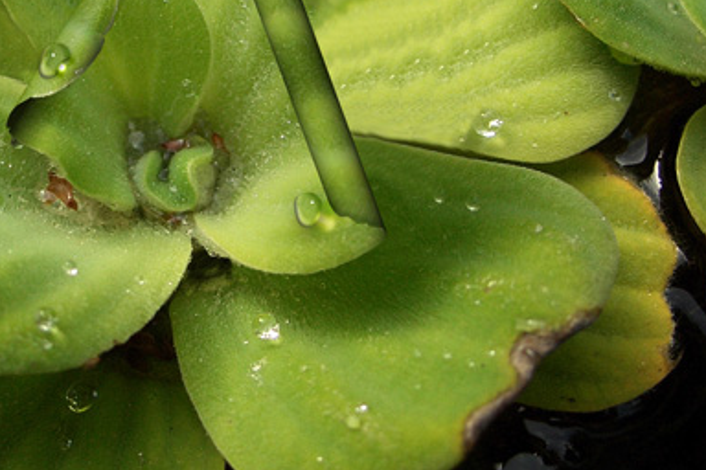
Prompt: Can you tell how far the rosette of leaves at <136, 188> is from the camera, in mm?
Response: ~170 millimetres

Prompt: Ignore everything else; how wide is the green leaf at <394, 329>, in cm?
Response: ~4.8 centimetres

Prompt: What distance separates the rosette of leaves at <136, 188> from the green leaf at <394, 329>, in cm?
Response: ~3.5 centimetres

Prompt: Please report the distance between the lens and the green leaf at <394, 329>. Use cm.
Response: ~15.6 centimetres

